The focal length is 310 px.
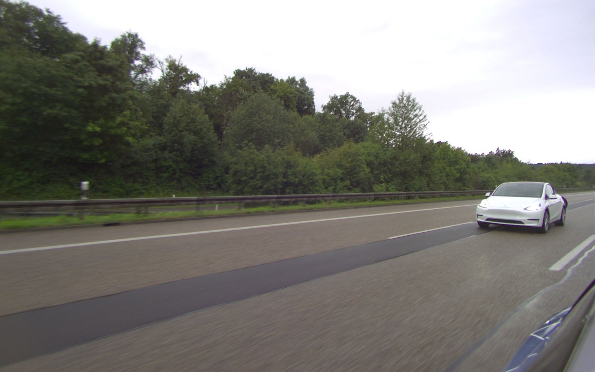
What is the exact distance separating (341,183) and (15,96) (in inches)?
967

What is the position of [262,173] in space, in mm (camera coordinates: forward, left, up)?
(18347, 1857, 527)

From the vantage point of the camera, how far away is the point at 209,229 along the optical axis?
9.47 metres

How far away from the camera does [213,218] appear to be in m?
12.4

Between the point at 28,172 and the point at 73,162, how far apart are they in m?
3.03

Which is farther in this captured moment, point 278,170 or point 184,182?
point 184,182

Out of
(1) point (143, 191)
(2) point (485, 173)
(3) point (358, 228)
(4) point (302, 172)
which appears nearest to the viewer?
(3) point (358, 228)

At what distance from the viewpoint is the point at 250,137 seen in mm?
34675

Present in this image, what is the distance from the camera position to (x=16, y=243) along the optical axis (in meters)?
7.10

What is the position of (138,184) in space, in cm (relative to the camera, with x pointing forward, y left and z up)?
(2832, 1422, -21)

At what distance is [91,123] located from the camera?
2483 cm

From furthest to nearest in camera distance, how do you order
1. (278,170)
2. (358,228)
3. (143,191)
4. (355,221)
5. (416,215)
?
(143,191), (278,170), (416,215), (355,221), (358,228)

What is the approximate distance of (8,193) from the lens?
2202 cm

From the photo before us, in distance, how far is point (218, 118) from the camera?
2312 inches

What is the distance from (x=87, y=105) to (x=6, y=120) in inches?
226

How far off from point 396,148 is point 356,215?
17.0 meters

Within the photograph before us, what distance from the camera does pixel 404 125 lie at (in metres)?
30.0

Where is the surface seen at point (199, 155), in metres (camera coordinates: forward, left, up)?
(31.69, 9.73, 2.71)

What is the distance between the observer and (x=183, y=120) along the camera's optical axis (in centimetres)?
3042

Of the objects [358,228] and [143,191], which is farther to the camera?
[143,191]

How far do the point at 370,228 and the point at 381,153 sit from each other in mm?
17698

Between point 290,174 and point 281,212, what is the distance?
6.04 m

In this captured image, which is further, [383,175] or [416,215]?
[383,175]
